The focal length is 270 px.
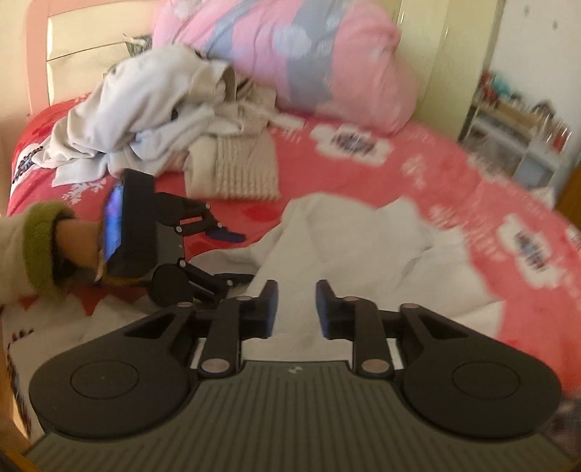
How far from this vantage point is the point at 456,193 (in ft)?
1.992

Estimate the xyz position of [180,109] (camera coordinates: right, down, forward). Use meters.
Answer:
(-0.210, -0.210, 0.439)

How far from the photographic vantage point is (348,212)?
0.444 metres

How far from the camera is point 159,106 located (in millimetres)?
420

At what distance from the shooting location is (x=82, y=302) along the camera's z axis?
0.247 metres

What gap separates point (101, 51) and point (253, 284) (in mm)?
1107

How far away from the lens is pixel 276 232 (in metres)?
0.393

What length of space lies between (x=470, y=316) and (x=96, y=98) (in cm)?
87.9

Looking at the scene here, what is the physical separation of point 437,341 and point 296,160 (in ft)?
1.851

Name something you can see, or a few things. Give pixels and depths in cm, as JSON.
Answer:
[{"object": "pink pillow", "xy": [290, 54], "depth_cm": 67.1}]

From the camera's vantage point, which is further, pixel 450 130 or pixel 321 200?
pixel 450 130

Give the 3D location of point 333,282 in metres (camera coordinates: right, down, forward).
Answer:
(0.049, 0.075, 0.339)

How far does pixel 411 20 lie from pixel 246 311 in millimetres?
2186

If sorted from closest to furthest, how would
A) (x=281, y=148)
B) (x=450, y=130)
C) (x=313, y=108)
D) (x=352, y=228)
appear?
(x=352, y=228)
(x=281, y=148)
(x=313, y=108)
(x=450, y=130)

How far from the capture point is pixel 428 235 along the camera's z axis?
0.430 meters

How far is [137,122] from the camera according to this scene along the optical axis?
42.0 cm

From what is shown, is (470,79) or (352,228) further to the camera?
(470,79)

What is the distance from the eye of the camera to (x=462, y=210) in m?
0.542
